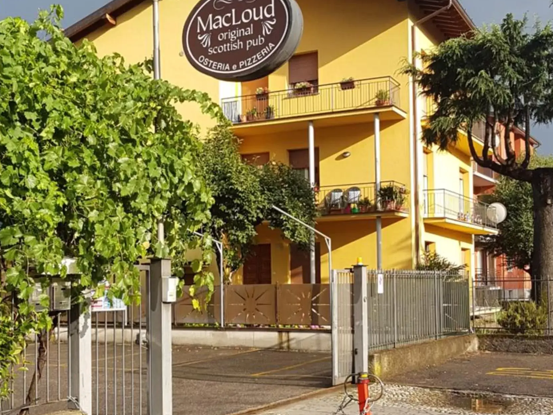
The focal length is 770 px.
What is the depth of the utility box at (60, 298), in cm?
672.7
